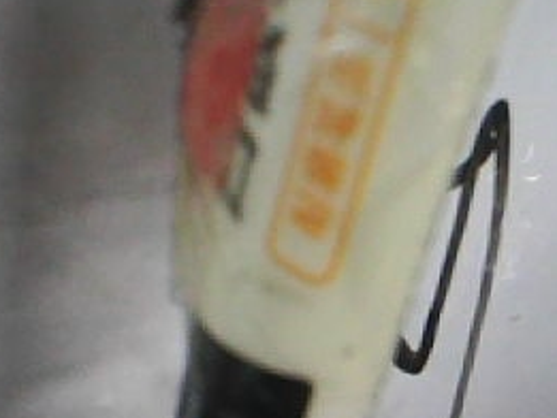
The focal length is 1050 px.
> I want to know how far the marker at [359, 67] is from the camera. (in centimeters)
7.2
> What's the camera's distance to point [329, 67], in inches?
2.8
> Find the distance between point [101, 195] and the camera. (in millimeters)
139
